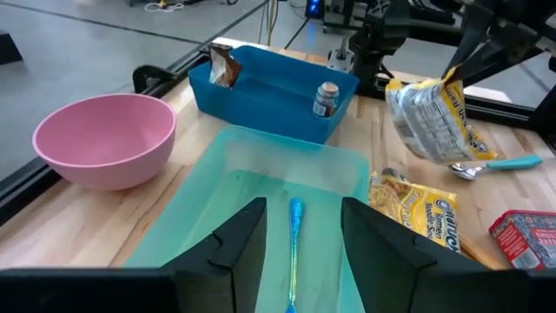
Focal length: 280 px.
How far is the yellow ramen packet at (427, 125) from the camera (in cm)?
33.8
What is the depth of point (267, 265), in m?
0.294
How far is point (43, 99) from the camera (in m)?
2.013
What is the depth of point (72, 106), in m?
0.353
